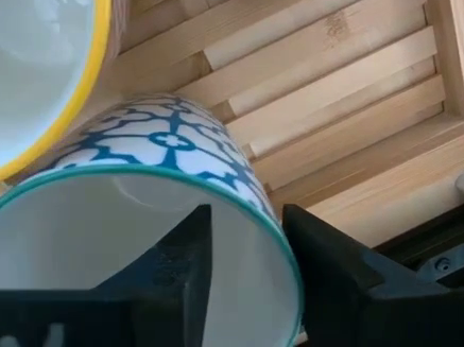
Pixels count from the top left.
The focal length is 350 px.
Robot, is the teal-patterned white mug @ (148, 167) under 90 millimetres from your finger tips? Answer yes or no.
Yes.
